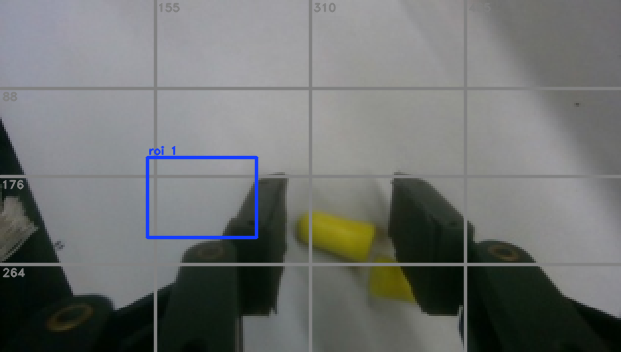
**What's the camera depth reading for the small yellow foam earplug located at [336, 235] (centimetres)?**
10.2

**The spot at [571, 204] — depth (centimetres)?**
11.9

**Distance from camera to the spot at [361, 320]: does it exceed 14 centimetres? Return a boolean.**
false

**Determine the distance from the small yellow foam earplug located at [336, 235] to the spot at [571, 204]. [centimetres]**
9.3

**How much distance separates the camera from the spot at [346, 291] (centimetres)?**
11.0

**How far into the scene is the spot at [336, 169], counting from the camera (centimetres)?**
11.8

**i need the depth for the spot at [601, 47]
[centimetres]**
13.0

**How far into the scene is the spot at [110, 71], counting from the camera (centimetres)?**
12.0

